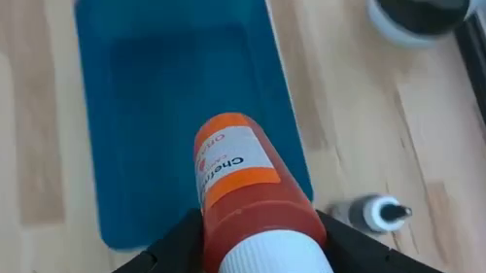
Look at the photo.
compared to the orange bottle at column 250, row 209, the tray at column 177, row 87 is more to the left in this shot.
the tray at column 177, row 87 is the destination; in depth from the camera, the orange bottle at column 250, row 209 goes farther
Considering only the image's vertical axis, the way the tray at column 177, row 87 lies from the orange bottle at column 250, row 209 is up.
